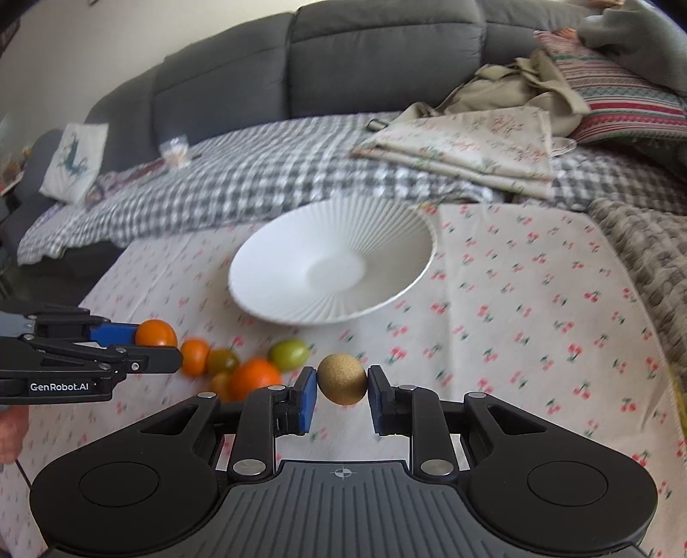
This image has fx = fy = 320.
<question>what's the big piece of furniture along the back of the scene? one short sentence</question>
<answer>It's a dark grey sofa.</answer>
<question>Determine whether the plate near (275, 309) is positioned at a distance of less than 7 in from the camera.</question>
<answer>nope</answer>
<question>is the cherry-print cloth near (536, 322) further away than 20 in from cam</question>
<answer>nope</answer>
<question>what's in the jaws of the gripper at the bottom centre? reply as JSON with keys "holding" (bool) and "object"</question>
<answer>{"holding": true, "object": "small round brown fruit"}</answer>
<question>If you measured from the camera, how much farther would the small brown kiwi-like fruit near (342, 379) be than point (547, 488) (inches)?</question>
<answer>3.5 in</answer>
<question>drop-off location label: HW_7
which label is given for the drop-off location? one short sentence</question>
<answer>The drop-off location label is HW_7.</answer>
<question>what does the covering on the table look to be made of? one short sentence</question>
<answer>It looks like printed fabric.</answer>
<question>Depth estimate for point (555, 178), please. Use inches.</question>
<answer>14.1 in</answer>
